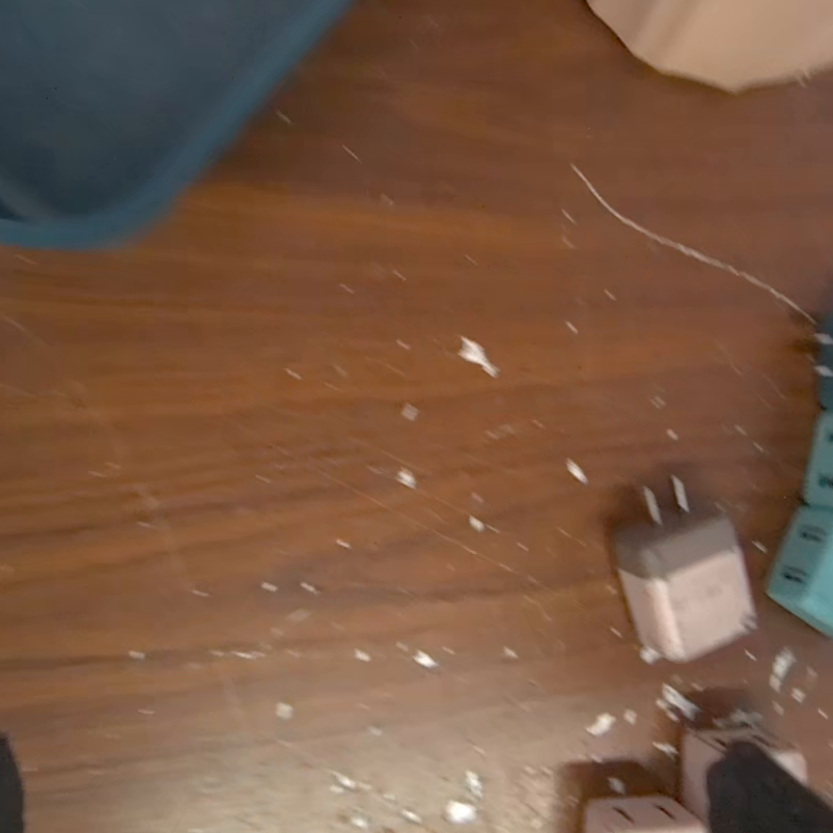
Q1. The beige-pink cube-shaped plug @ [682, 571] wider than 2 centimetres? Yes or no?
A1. yes

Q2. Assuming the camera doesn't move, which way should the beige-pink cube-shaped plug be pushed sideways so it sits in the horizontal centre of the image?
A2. left

